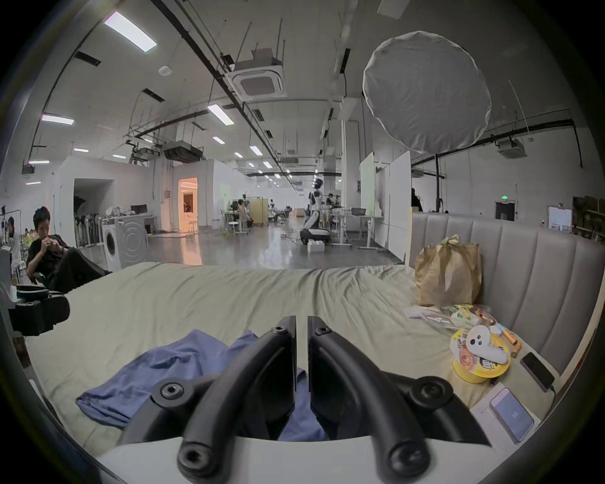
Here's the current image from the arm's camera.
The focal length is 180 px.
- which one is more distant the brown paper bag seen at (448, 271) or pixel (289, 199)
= pixel (289, 199)
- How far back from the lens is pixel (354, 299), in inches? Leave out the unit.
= 26.2
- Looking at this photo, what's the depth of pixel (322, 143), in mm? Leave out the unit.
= 6900
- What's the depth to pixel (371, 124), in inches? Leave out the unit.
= 211.3
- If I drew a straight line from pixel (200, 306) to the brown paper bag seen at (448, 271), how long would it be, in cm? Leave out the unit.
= 91.3
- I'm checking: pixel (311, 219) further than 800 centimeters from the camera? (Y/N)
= N
